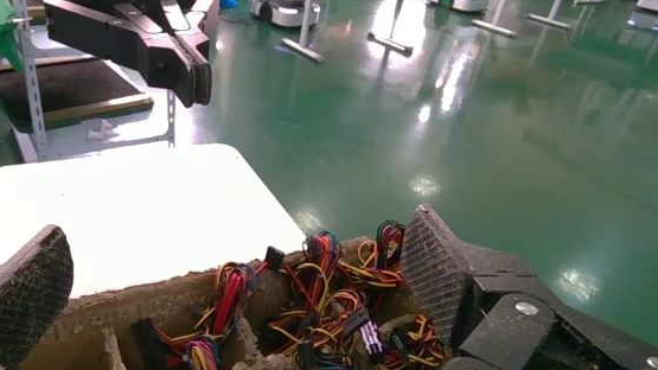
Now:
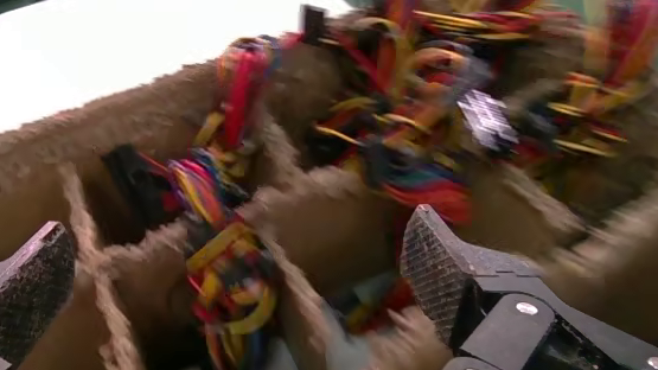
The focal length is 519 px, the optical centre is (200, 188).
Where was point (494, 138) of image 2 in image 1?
[376, 349]
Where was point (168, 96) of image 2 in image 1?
[178, 290]
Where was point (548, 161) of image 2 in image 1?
[404, 367]
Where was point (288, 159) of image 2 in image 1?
[253, 344]
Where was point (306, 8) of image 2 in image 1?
[269, 249]
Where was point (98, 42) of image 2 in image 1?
[84, 206]
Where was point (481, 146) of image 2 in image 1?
[367, 353]
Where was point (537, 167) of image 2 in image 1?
out of view
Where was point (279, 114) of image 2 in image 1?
[245, 310]
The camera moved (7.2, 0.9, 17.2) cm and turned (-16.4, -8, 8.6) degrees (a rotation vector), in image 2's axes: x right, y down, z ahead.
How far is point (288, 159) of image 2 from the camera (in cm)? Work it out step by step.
Match in image 1: (253, 344)
Lens distortion: small
Corrected for the turn = (253, 344) rotated by (16.4, 8, -8.6) degrees = (336, 178)
Shift in x = 336 - 288 = 48 px
Pixels from centre = 336 - 200 = 136 px
Depth = (focal length · move right - pixels from centre · move ahead) / shift = (519 · 7.2 - 136 · 17.2) / 48 = (3736.8 - 2339.2) / 48 = 1397.6 / 48 = 29.1 cm
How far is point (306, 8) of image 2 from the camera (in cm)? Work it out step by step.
Match in image 1: (269, 249)
Lens distortion: small
Corrected for the turn = (269, 249) rotated by (16.4, 8, -8.6) degrees = (343, 82)
Shift in y = 82 - 8 = 74 px
Pixels from centre = 82 - 188 = -106 px
Depth = (focal length · move down - pixels from centre · move ahead) / shift = (519 · 0.9 - (-106) · 17.2) / 74 = (467.1 - (-1823.2)) / 74 = 2290.3 / 74 = 31.0 cm
